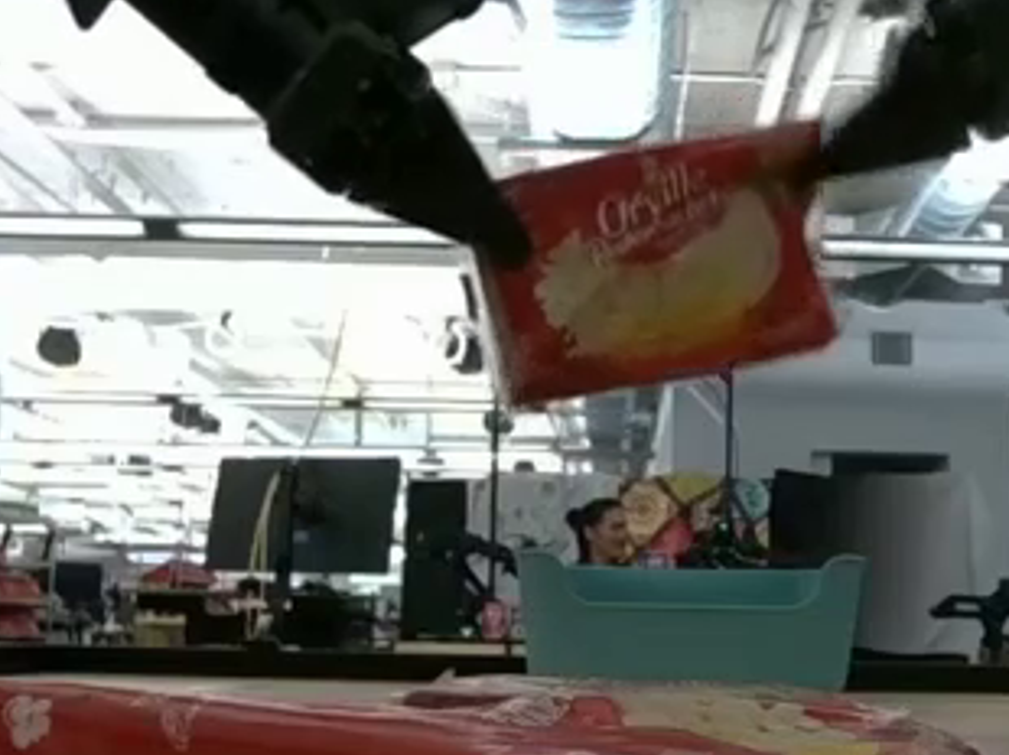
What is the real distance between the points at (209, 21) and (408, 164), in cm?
9.4
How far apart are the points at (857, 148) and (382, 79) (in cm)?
19.9
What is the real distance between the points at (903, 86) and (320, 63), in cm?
23.0
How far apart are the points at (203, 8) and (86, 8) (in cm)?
5.2
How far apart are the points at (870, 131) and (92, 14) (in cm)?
33.2
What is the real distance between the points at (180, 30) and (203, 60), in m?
0.013
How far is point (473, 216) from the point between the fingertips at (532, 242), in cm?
3.1
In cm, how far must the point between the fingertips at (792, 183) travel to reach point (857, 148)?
3.5
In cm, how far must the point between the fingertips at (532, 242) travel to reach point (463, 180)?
4.2
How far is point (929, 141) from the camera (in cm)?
44.2
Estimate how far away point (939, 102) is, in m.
0.422
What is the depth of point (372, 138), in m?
0.441
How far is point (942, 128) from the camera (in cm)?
44.0
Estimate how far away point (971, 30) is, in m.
0.366
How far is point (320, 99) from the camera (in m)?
0.384
